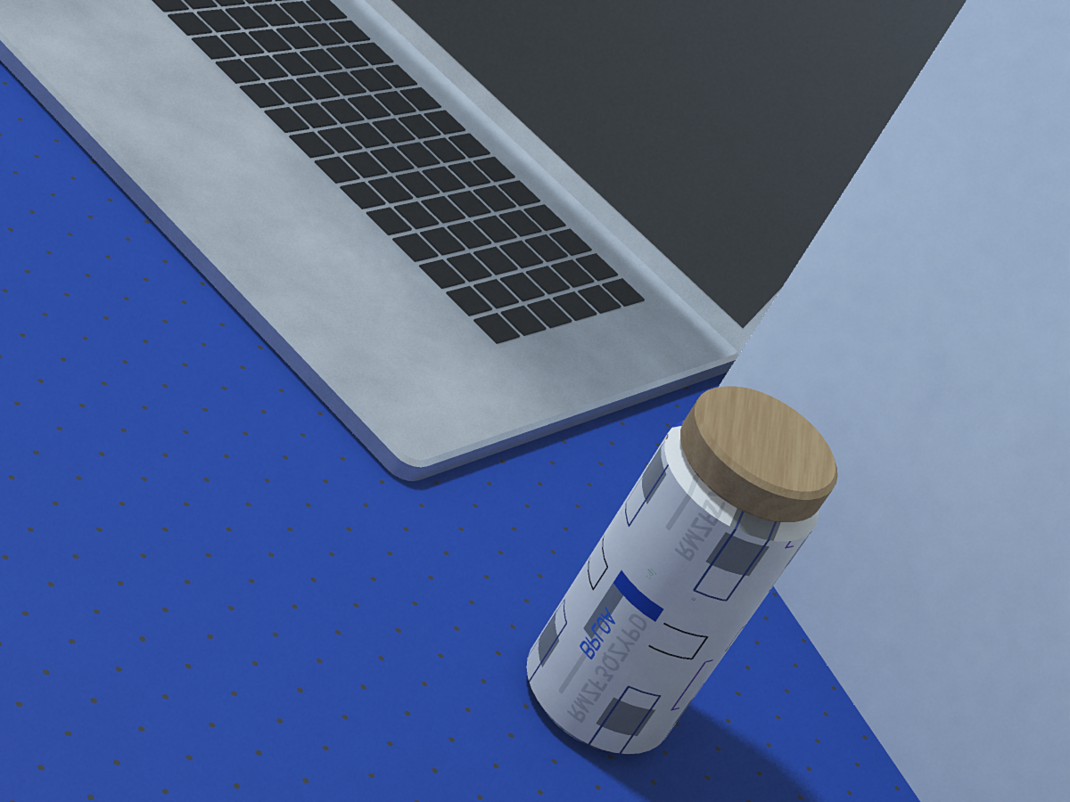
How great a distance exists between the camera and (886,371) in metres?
0.903

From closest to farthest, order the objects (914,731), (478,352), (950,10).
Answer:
(914,731), (478,352), (950,10)

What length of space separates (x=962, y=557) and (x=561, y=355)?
217 mm

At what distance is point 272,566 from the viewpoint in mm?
825

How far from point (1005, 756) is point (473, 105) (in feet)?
1.498

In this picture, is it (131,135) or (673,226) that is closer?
(131,135)

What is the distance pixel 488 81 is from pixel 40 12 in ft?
0.771

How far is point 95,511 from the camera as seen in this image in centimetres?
80.6

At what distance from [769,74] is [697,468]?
15.10 inches

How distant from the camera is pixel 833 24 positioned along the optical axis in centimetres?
108.3

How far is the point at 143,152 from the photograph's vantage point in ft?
3.187

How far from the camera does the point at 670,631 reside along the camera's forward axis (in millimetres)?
784

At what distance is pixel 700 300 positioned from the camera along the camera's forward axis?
107.8cm

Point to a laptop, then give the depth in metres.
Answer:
(481, 182), 1.079 metres

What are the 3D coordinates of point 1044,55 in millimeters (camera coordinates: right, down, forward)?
(193, -131, 838)

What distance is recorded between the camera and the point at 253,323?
36.50 inches

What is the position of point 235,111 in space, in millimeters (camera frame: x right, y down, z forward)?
(-139, -135, 1031)

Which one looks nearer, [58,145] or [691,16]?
[58,145]
